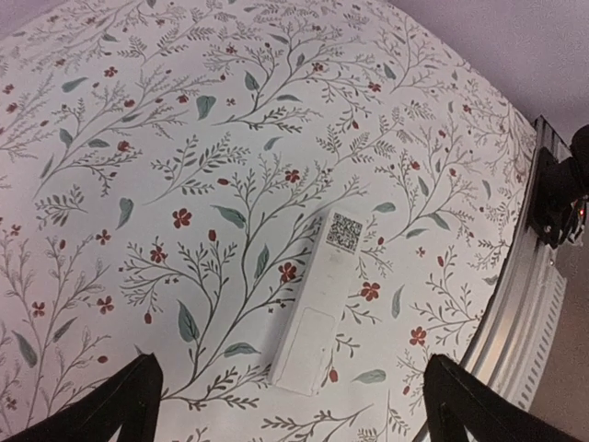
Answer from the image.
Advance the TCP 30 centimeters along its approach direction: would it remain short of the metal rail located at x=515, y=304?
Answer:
nope
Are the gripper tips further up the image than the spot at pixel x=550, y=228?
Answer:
nope
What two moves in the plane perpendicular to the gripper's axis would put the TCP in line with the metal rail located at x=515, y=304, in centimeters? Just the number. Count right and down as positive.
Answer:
(25.7, 12.6)
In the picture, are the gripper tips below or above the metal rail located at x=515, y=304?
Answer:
below
